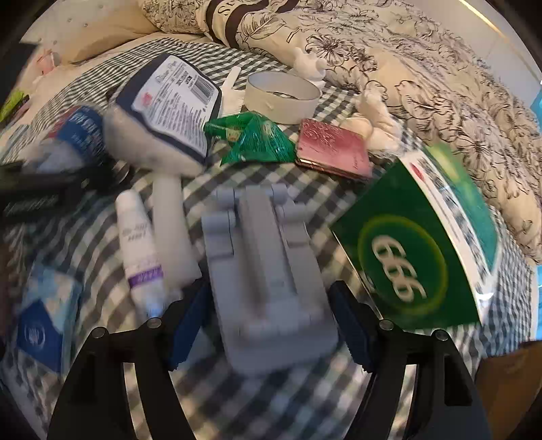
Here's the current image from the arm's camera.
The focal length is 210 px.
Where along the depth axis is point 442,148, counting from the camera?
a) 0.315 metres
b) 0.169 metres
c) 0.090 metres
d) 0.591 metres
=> c
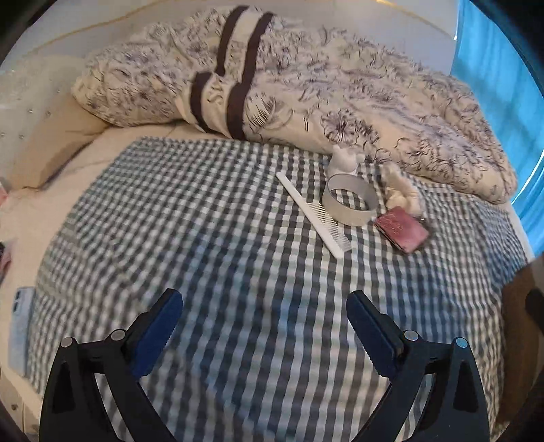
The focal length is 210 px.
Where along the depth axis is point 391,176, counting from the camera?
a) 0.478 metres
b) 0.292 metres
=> b
